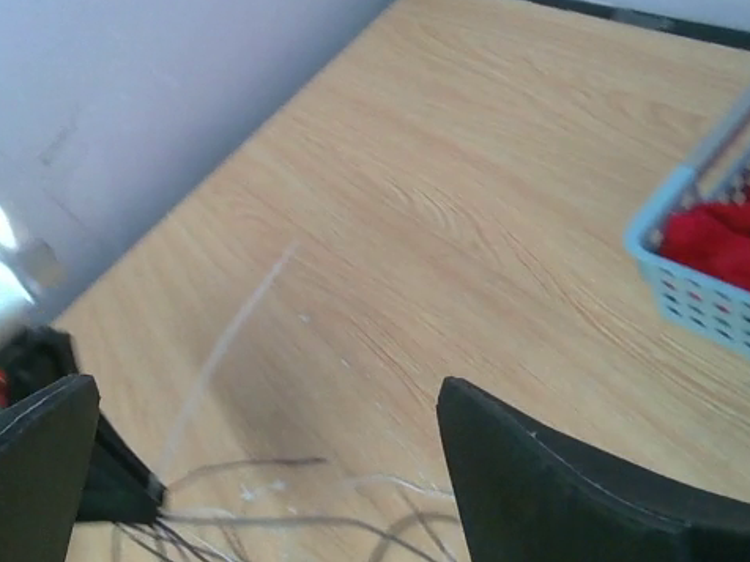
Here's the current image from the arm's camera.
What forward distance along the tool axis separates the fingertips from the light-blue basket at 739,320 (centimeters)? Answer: 12.8 cm
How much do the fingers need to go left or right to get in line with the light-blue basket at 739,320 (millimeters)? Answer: 249 mm right
